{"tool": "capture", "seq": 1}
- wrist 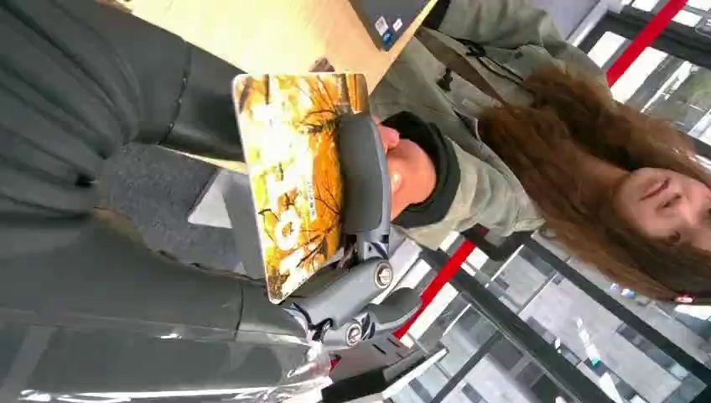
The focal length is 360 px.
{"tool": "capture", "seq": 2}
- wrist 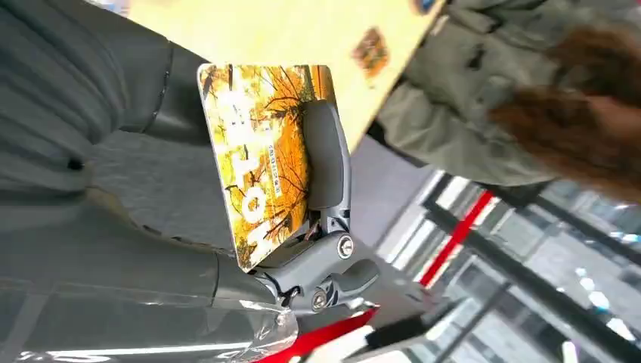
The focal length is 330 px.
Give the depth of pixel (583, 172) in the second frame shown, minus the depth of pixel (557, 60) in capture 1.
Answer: -14.5 cm
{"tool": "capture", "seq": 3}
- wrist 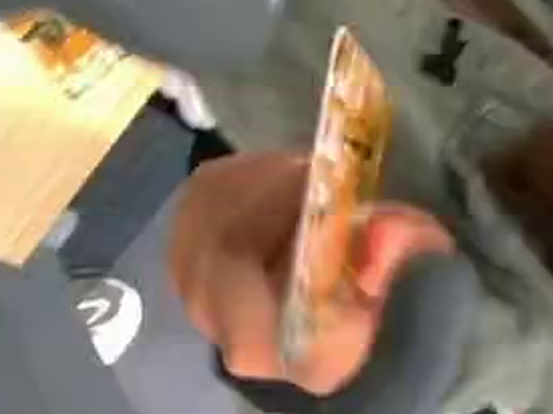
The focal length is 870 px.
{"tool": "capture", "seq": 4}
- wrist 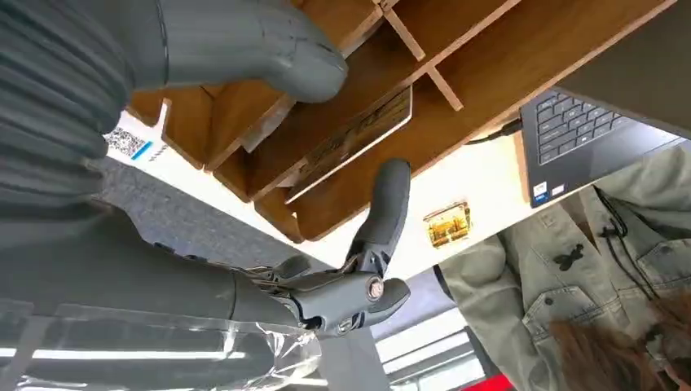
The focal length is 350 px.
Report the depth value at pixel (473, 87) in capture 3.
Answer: 73.3 cm
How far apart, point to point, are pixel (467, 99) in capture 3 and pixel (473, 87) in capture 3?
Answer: 1.1 cm
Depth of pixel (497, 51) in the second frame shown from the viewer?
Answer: 73.2 cm
